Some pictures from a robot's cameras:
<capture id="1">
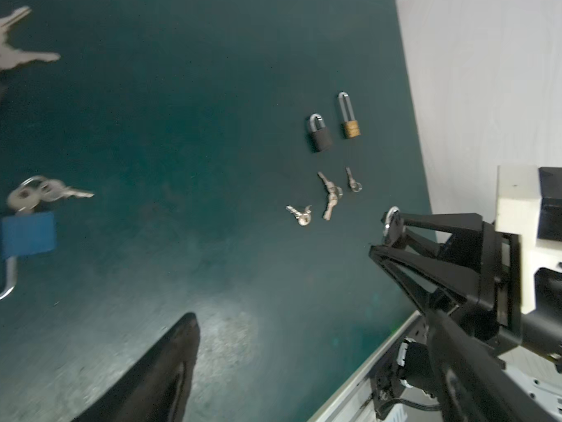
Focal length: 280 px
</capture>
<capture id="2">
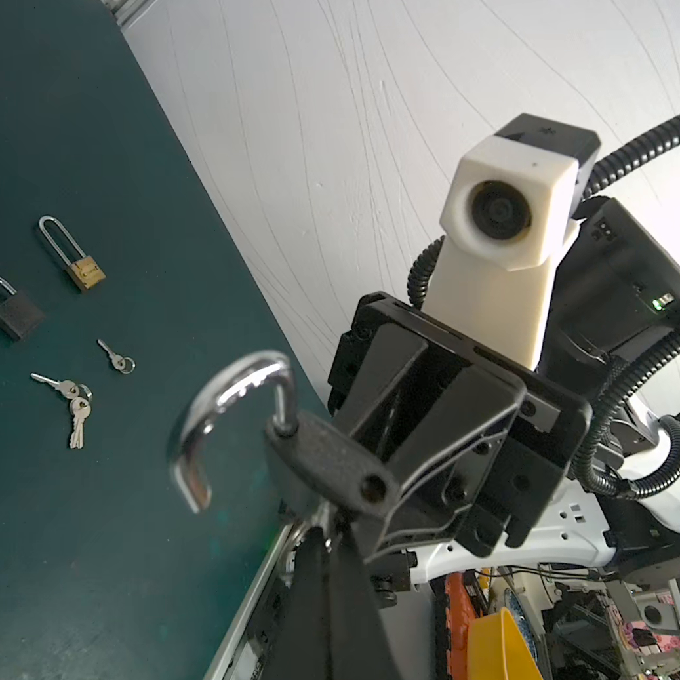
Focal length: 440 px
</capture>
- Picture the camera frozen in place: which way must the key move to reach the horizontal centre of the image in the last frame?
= right
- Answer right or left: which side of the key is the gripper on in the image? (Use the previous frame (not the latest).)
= right
